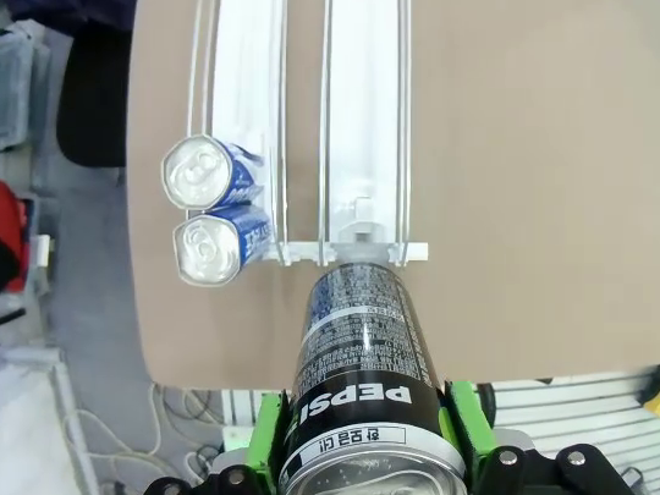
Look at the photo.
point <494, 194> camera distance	0.427 m.
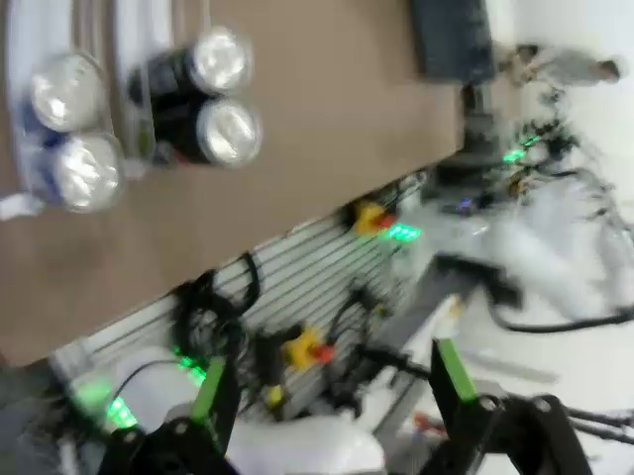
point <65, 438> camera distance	1.028 m.
